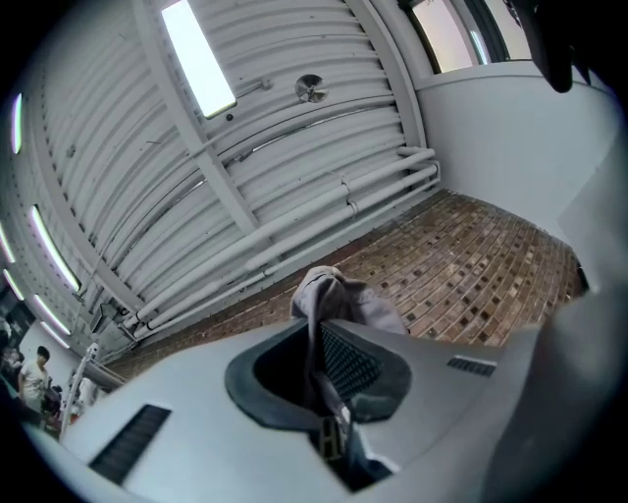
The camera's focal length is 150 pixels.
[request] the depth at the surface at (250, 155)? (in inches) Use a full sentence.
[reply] Seen from the camera, the surface at (250, 155) lies at a depth of 39.5 in.
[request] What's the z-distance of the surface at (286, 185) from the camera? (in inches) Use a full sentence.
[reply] The estimated depth of the surface at (286, 185) from the camera is 47.2 in.
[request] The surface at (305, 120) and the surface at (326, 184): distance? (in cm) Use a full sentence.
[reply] The actual distance between the surface at (305, 120) and the surface at (326, 184) is close to 57.6 cm.
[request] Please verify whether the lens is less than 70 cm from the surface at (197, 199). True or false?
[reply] false
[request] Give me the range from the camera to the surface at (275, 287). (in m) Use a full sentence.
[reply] Seen from the camera, the surface at (275, 287) lies at a depth of 1.142 m.
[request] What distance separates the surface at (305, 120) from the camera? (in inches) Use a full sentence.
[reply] The camera sees the surface at (305, 120) at a depth of 38.0 in.
